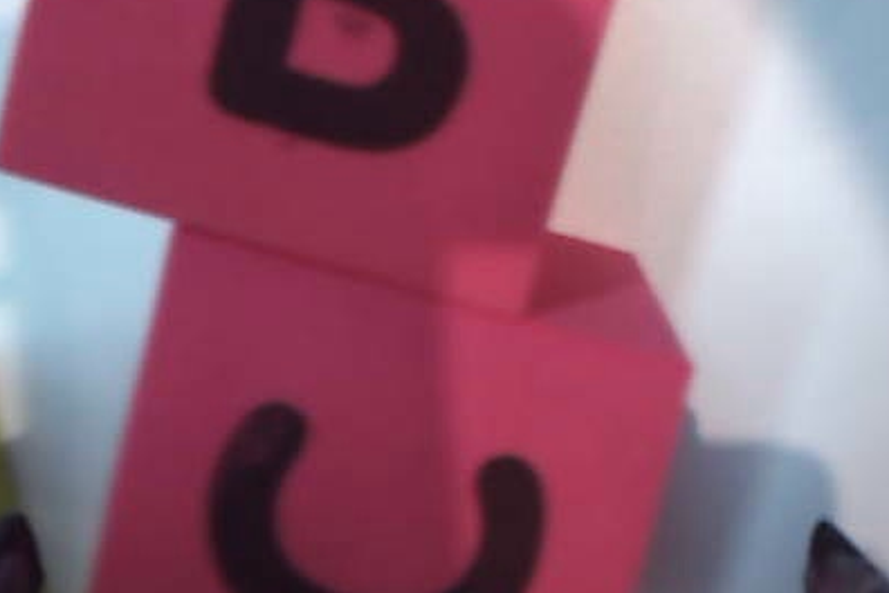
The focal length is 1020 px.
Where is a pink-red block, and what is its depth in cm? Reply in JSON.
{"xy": [378, 484], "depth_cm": 9.7}
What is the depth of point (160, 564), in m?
0.098
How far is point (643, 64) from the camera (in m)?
0.142
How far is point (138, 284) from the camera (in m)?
0.145
